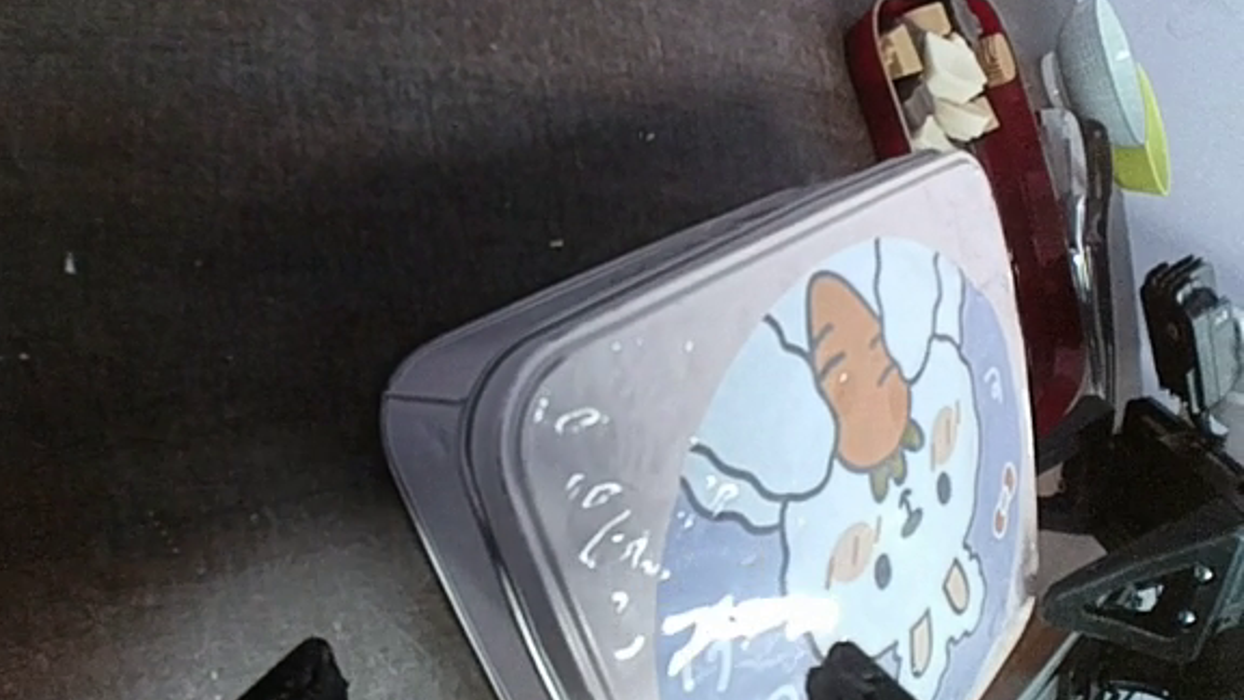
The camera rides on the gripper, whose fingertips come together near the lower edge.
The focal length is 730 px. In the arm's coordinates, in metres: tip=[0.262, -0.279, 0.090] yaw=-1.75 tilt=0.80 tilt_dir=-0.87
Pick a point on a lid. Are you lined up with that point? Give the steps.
Lid: pixel (756, 461)
Spot straight below the gripper: (391, 580)
Error right in the image ≈ 0.055 m
Error up in the image ≈ 0.030 m
Image right, in the arm's axes = (cos(yaw), sin(yaw)) = (cos(-1.75), sin(-1.75)) = (-0.178, -0.984)
Image up, in the arm's axes = (-sin(yaw), cos(yaw)) = (0.984, -0.178)
Move = error right × image right + error up × image up = 0.055 × (-0.178, -0.984) + 0.030 × (0.984, -0.178) = (0.020, -0.059) m
Goal = tip + move = (0.262, -0.279) + (0.020, -0.059) = (0.282, -0.338) m
Length of the move = √(0.020² + (-0.059)²) = 0.062 m
Lined up (within 0.02 m)? 0.062 ≥ 0.02, so no
